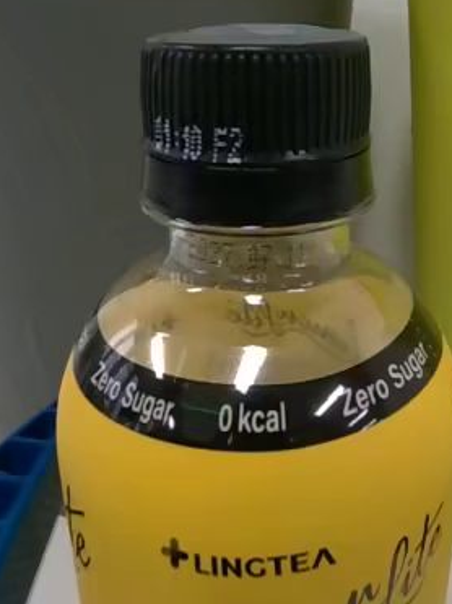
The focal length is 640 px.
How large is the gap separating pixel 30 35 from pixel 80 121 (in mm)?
27

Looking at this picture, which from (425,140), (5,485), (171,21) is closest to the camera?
(5,485)

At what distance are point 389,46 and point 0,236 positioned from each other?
0.234m

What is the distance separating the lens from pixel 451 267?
0.205 metres

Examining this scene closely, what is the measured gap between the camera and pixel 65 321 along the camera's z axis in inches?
9.10

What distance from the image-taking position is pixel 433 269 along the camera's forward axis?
219 millimetres

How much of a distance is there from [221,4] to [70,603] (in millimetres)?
220

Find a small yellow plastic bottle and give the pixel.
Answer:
[264, 508]

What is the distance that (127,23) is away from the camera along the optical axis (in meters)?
0.167

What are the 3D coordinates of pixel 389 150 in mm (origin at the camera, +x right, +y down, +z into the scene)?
(96, -89, 364)

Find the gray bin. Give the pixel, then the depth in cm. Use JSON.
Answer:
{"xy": [36, 152], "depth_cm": 19.2}

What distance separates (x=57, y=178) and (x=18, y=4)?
52mm

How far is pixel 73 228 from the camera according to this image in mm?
208

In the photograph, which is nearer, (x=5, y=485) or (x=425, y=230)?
(x=5, y=485)

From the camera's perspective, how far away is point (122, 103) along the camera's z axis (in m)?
0.181

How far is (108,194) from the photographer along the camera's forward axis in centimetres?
20.0

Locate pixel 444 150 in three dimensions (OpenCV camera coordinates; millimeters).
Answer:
(68, -47, 189)

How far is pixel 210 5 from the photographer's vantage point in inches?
6.71

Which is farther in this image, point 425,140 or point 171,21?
point 425,140
